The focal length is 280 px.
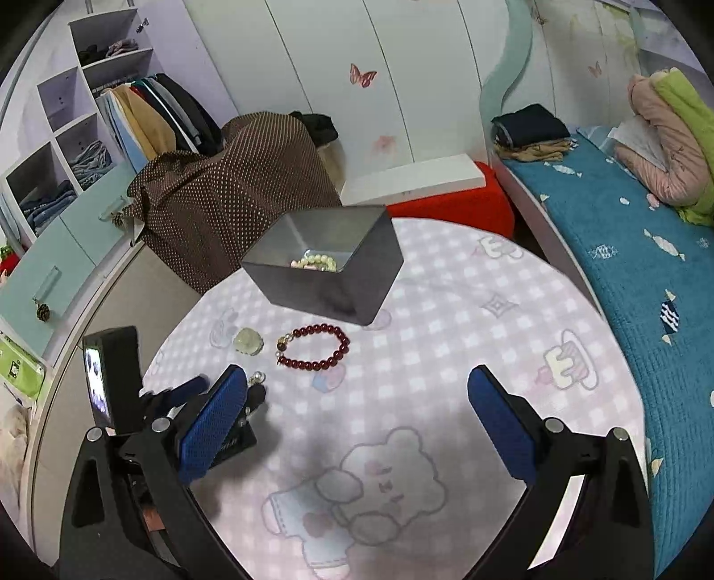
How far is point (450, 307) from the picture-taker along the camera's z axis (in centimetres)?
22.9

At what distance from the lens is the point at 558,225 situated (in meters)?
0.619

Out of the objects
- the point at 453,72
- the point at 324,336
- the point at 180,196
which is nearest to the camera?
the point at 324,336

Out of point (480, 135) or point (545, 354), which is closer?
point (545, 354)

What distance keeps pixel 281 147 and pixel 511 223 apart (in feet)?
3.109

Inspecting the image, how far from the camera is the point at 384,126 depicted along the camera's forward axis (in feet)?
3.647

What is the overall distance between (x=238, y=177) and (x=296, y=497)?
0.677m

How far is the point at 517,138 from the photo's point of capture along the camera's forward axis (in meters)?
0.809

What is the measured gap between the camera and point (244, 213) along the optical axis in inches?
24.98

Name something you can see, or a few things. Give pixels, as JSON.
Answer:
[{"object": "pale bead strand", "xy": [315, 262]}]

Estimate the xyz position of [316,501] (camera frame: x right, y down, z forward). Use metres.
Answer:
(-0.028, 0.148, 0.151)

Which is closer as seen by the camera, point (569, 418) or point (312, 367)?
point (569, 418)

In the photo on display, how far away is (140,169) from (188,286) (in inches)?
19.82

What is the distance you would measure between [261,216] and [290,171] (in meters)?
0.231

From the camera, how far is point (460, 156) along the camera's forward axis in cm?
112.9

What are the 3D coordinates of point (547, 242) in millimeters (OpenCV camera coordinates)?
(597, -152, 705)

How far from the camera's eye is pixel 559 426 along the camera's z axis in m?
0.059

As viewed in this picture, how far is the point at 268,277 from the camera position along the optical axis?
10.43 inches
